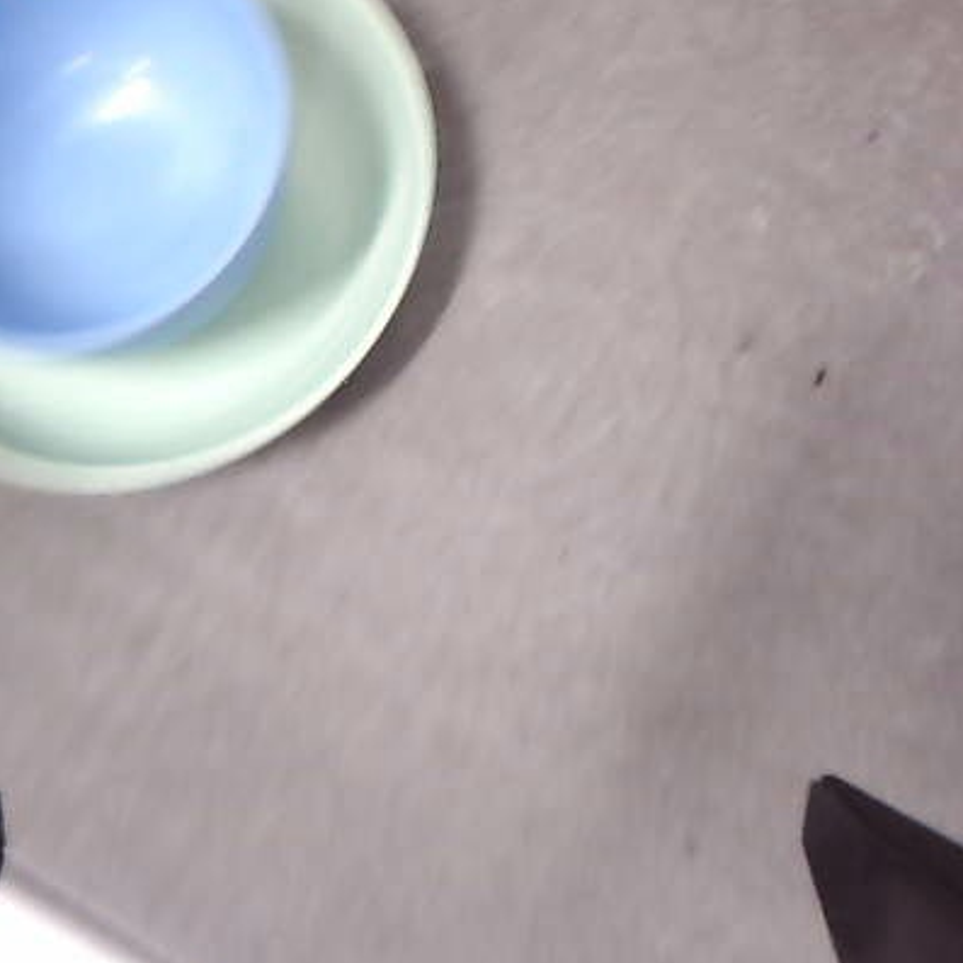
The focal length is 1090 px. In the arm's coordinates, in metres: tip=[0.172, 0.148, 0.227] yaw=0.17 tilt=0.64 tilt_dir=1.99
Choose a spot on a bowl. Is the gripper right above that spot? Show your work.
Bowl: at (61, 151)
Going straight down, the gripper lands at: (529, 823)
Gap right in the image: about -0.149 m
Gap up in the image: about 0.217 m
Image right, in the arm's axes = (cos(yaw), sin(yaw)) = (cos(0.17), sin(0.17)) = (0.986, 0.169)
Image up, in the arm's axes = (-sin(yaw), cos(yaw)) = (-0.169, 0.986)
Move = gap right * image right + gap up * image up = -0.149 * (0.986, 0.169) + 0.217 * (-0.169, 0.986) = (-0.184, 0.189) m
Goal = tip + move = (0.172, 0.148) + (-0.184, 0.189) = (-0.012, 0.337) m
Distance to move = sqrt((-0.184)^2 + 0.189^2) = 0.264 m
Lined up (within 0.02 m)? 0.264 >= 0.02, so no
